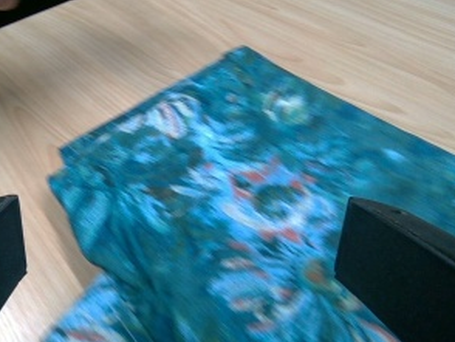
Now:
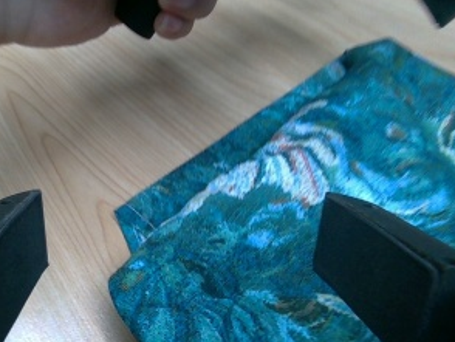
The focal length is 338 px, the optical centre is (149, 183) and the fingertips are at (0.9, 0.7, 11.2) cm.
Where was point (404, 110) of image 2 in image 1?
[241, 87]
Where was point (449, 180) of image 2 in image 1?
[258, 125]
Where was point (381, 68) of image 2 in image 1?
[232, 63]
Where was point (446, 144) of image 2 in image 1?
[267, 108]
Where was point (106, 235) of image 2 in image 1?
[51, 163]
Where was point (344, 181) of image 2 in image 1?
[196, 126]
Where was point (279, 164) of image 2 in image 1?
[155, 115]
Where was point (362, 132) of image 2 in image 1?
[212, 98]
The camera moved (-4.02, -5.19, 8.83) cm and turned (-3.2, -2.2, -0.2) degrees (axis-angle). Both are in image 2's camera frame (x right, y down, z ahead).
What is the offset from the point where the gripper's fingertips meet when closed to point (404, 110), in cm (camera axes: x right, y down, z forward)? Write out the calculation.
Same point in image 1: (241, 87)
Lens distortion: small
Without the rotation = (241, 87) rotated by (3.2, 2.2, 0.2) degrees = (257, 65)
Parallax in x = 257 - 404 = -147 px
Pixels from centre = 257 - 149 = 108 px
Depth = (focal length × move right - pixels from centre × move ahead) / parallax = (338 × (-4.02) - 108 × 8.83) / (-147) = (-1358.76 - 953.64) / (-147) = -2312.4 / (-147) = 15.7 cm
Right of the camera ≈ 12.0 cm
Down from the camera ≈ -3.4 cm
From the fingertips = (right, down, depth) - fingertips = (12.0, -3.4, 15.7) - (0.9, 0.7, 11.2) = (11.1, -4.1, 4.5) cm
Between the fingers? no
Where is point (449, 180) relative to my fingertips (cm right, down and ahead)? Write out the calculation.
Same point in image 1: (258, 125)
Lens distortion: small
Without the rotation = (258, 125) rotated by (3.2, 2.2, 0.2) degrees = (274, 105)
Parallax in x = 274 - 449 = -175 px
Pixels from centre = 274 - 149 = 125 px
Depth = (focal length × move right - pixels from centre × move ahead) / parallax = (338 × (-4.02) - 125 × 8.83) / (-175) = (-1358.76 - 1103.75) / (-175) = -2462.51 / (-175) = 14.1 cm
Right of the camera ≈ 12.7 cm
Down from the camera ≈ -0.2 cm
From the fingertips = (right, down, depth) - fingertips = (12.7, -0.2, 14.1) - (0.9, 0.7, 11.2) = (11.8, -0.9, 2.9) cm
Between the fingers? no
